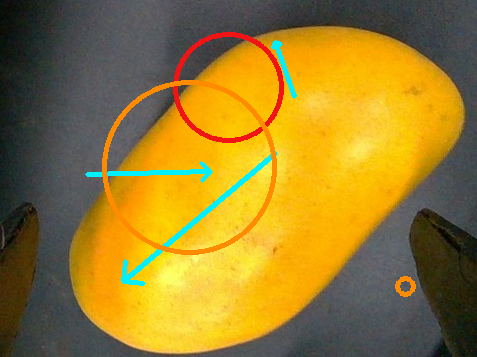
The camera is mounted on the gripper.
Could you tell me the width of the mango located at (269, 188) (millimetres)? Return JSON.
{"estimate_mm": 57}
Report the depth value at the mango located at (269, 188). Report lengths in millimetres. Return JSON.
{"estimate_mm": 96}
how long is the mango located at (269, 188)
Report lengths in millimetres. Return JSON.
{"estimate_mm": 102}
